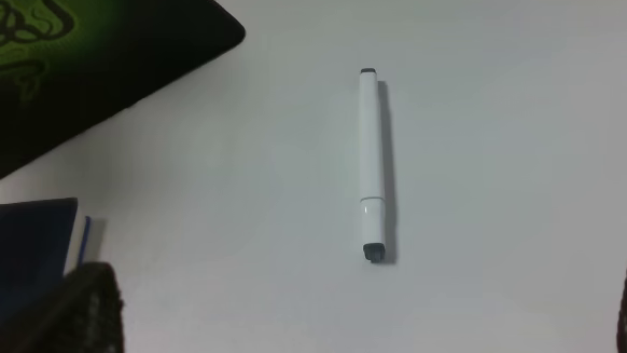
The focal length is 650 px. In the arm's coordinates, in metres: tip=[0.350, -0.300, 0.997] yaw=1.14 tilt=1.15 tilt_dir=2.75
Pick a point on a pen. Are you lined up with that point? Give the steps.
Pen: at (368, 163)
Going straight down, the gripper lands: below the picture
Gap right in the picture: about 0.006 m
Gap up in the picture: about 0.224 m
Picture right, in the arm's axes = (cos(yaw), sin(yaw)) = (cos(1.14), sin(1.14)) = (0.418, 0.909)
Picture up, in the arm's axes = (-sin(yaw), cos(yaw)) = (-0.909, 0.418)
Move = gap right * picture right + gap up * picture up = 0.006 * (0.418, 0.909) + 0.224 * (-0.909, 0.418) = (-0.201, 0.099) m
Goal = tip + move = (0.350, -0.300) + (-0.201, 0.099) = (0.149, -0.201) m
Length of the move = sqrt((-0.201)^2 + 0.099^2) = 0.224 m
Lined up (within 0.02 m)? 0.224 >= 0.02, so no
